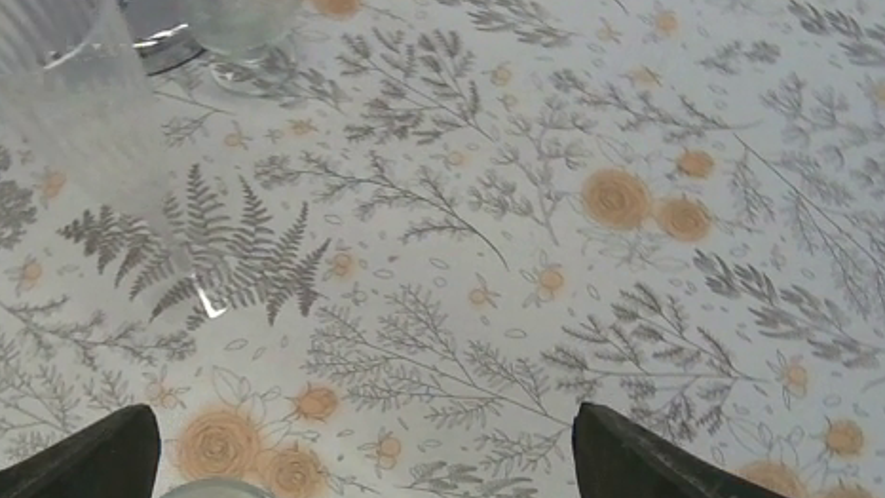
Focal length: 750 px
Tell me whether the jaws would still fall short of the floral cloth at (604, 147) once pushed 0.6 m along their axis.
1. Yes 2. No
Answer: 2
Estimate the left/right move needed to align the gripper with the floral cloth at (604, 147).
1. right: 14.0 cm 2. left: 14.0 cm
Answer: 1
